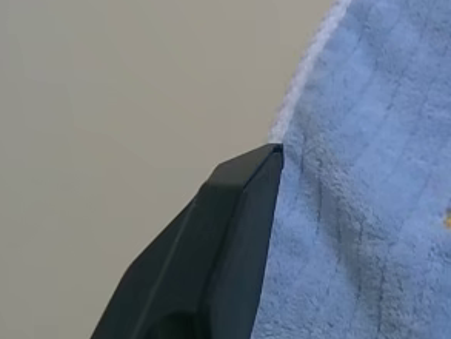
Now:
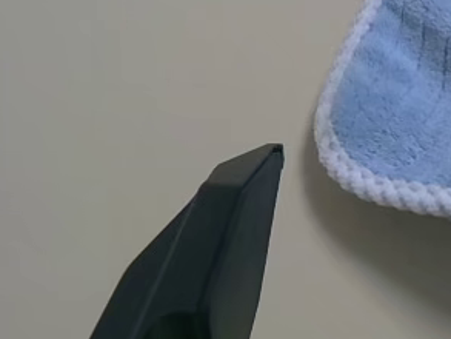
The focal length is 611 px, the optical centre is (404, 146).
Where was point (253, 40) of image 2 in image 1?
[140, 195]
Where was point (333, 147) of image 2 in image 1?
out of view
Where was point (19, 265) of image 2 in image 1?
out of view
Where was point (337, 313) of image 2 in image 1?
out of view
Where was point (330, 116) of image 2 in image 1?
hidden
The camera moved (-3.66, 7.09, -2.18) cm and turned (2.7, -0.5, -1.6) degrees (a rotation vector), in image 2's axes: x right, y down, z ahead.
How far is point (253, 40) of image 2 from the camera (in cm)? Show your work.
Same point in image 1: (140, 195)
Lens distortion: small
With the camera's turn undone = (140, 195) rotated by (-2.7, 0.5, 1.6) degrees = (143, 217)
Shift in y = 217 - 40 = 177 px
Pixels from centre = 217 - 146 = 71 px
Depth = (focal length · move down - pixels from centre · move ahead) / shift = (611 · 7.09 - 71 · (-2.18)) / 177 = (4331.99 - (-154.78)) / 177 = 4486.77 / 177 = 25.3 cm
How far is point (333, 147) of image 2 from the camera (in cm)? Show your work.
Same point in image 1: out of view, so can't triangulate
Depth by eye ≈ 22.1 cm
